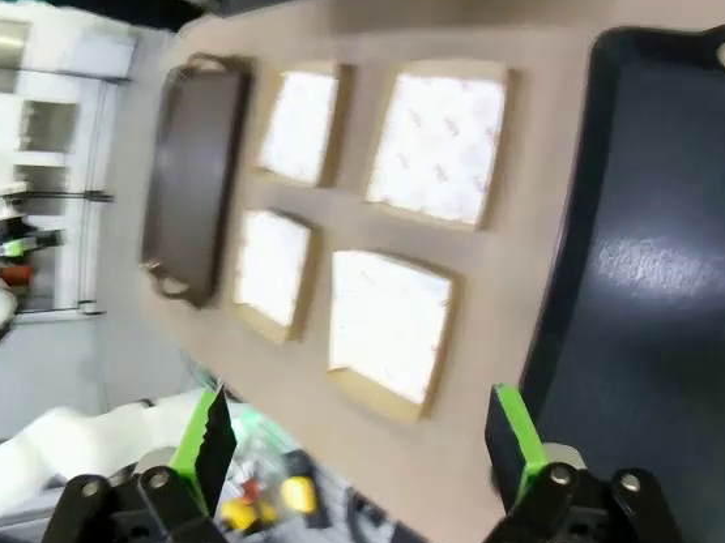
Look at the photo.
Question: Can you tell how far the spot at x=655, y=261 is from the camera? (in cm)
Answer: About 30 centimeters from the camera.

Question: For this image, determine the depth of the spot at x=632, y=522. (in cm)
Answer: 8 centimeters or so.

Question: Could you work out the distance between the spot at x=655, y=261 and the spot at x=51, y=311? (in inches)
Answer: Approximately 173 inches.

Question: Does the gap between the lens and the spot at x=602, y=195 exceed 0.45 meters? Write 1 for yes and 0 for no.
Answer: 0

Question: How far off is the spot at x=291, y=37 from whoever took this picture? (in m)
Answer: Around 0.58 meters.

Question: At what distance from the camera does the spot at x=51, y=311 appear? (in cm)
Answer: The depth is 353 centimeters.

